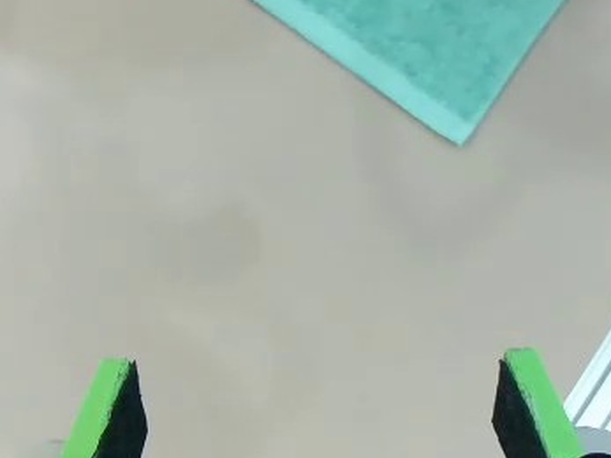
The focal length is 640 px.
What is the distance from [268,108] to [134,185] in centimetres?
10.2

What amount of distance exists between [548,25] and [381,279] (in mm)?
223

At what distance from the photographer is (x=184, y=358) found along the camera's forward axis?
1.301 ft

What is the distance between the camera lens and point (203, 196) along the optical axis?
1.339ft

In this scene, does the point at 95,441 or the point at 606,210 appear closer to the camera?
the point at 95,441

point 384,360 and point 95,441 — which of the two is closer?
point 95,441

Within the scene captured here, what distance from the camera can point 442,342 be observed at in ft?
1.317

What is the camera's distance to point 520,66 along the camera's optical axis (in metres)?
0.423

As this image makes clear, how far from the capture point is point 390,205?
410 mm

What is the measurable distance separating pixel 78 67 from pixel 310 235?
0.198 meters

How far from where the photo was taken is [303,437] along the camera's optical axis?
39.3 cm

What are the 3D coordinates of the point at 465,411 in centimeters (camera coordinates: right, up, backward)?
(10.3, -12.0, -39.7)

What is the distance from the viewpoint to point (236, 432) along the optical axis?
392 mm

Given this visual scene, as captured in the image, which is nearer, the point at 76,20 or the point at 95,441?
the point at 95,441

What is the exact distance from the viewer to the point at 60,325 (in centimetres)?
39.6

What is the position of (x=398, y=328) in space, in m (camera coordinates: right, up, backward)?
(0.059, -0.064, -0.402)

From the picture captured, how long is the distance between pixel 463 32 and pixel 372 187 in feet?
0.427

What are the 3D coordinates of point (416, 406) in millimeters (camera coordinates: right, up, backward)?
(71, -114, -397)

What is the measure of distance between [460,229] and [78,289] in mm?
253

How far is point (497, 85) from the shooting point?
1.380 ft

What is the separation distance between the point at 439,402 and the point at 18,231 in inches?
11.81
